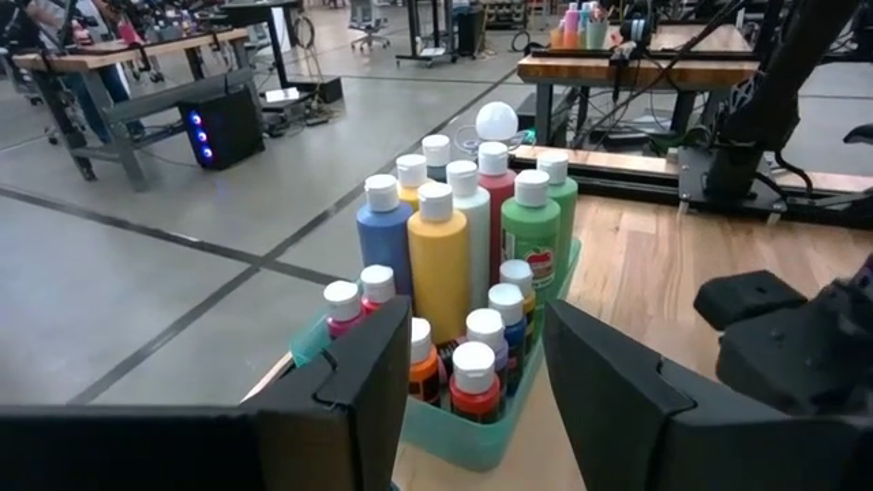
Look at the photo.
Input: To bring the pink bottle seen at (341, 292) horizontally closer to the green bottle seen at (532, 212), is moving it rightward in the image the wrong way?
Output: no
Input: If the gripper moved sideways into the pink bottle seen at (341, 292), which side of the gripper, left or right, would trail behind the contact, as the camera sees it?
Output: right
